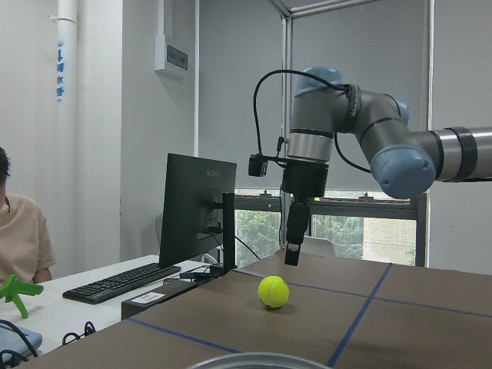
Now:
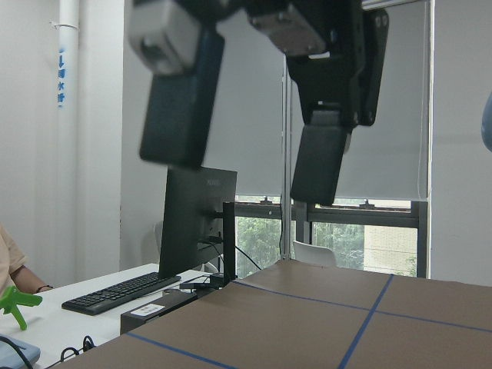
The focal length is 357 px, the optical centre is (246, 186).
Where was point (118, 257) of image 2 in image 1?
[118, 249]
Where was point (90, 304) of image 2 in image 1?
[91, 294]
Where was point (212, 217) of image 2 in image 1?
[212, 207]
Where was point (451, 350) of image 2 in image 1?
[448, 334]
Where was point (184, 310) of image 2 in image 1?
[184, 297]
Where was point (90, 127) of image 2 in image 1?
[89, 120]
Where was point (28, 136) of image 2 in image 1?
[27, 130]
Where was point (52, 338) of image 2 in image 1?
[54, 326]
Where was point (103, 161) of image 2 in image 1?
[103, 154]
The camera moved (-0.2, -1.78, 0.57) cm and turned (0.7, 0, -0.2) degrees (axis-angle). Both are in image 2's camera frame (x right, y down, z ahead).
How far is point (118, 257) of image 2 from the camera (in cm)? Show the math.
Same point in image 1: (118, 249)
Lens distortion: small
Corrected for the turn = (118, 249) rotated by (-0.7, 0, 0.2) degrees = (117, 253)
Shift in y = 253 - 257 = -4 px, too small to triangulate
Depth by eye ~ 220.0 cm
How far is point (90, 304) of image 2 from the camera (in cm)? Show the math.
Same point in image 1: (91, 294)
Lens distortion: small
Corrected for the turn = (91, 294) rotated by (-0.7, 0, 0.2) degrees = (90, 298)
Shift in y = 298 - 304 = -6 px, too small to triangulate
Depth by eye ~ 107.7 cm
